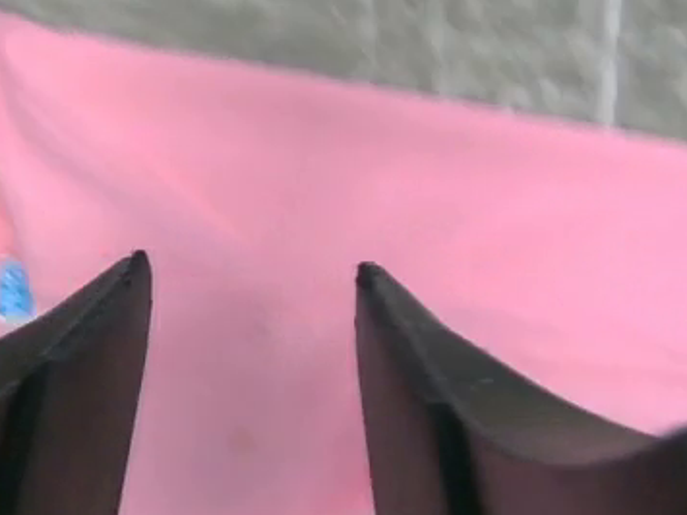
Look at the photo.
Along the viewing direction, how far away is point x=134, y=122? (in inches) Answer: 11
Along the viewing direction, how far away is point x=26, y=473? (in inches) Answer: 3
Along the viewing direction, how far away is point x=198, y=471? (in inches) Answer: 12
